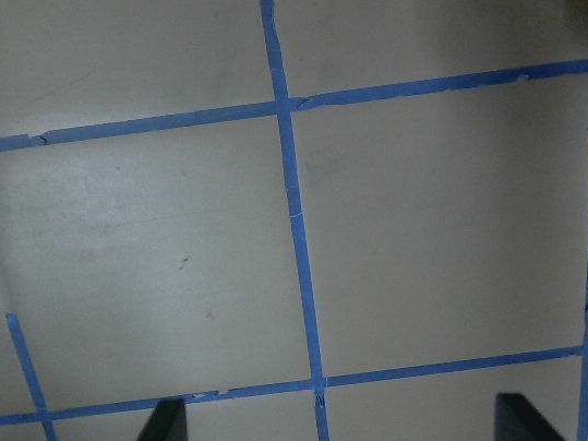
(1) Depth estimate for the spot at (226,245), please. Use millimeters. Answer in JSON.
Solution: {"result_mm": 403}
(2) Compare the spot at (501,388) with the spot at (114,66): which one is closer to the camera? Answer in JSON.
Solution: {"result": "spot at (114,66)"}
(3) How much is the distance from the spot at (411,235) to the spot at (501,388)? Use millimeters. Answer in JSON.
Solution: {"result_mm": 171}
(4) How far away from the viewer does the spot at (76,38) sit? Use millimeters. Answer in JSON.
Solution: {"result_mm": 356}
